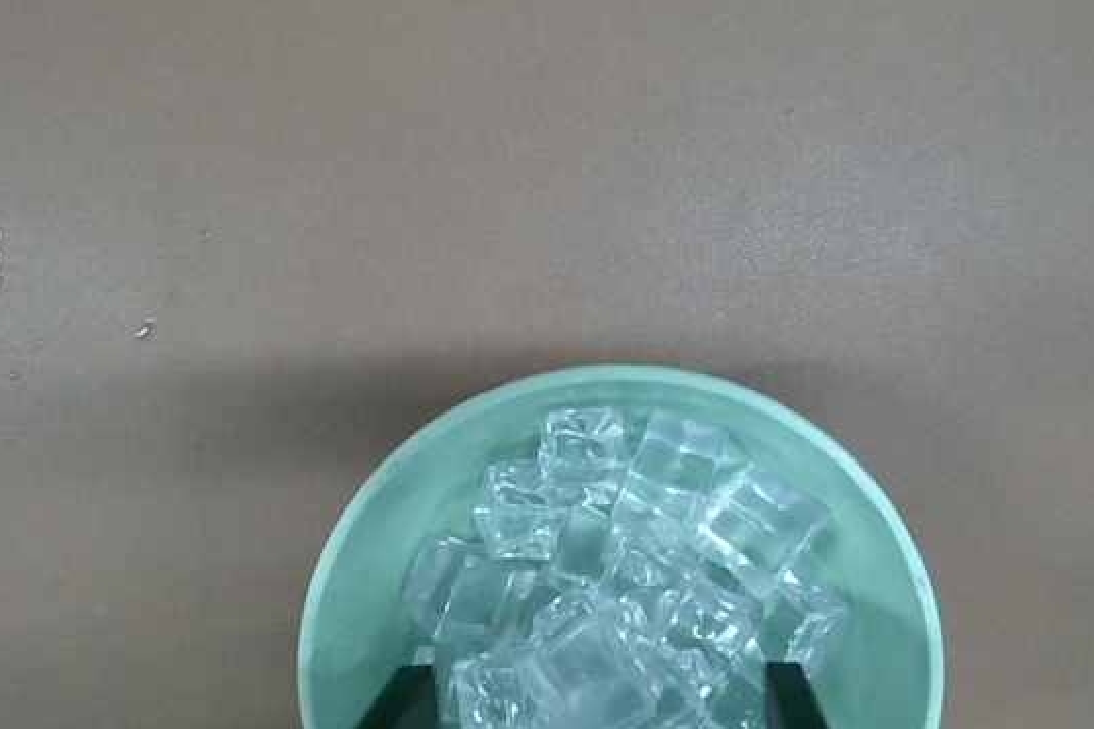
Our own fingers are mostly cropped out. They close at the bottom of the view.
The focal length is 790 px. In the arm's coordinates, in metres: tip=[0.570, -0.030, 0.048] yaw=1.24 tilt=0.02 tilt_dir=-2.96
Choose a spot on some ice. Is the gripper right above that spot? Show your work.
Ice: pixel (617, 621)
Going straight down, the gripper lands at: (605, 655)
Gap right in the picture ≈ 0.003 m
Gap up in the picture ≈ 0.009 m
Picture right, in the arm's axes = (cos(yaw), sin(yaw)) = (cos(1.24), sin(1.24)) = (0.325, 0.946)
Picture up, in the arm's axes = (-sin(yaw), cos(yaw)) = (-0.946, 0.325)
Move = gap right * picture right + gap up * picture up = 0.003 * (0.325, 0.946) + 0.009 * (-0.946, 0.325) = (-0.008, 0.006) m
Target = tip + move = (0.570, -0.030) + (-0.008, 0.006) = (0.562, -0.024) m
Length of the move = sqrt((-0.008)^2 + 0.006^2) = 0.010 m
Lined up (within 0.02 m)? 0.010 < 0.02, so yes
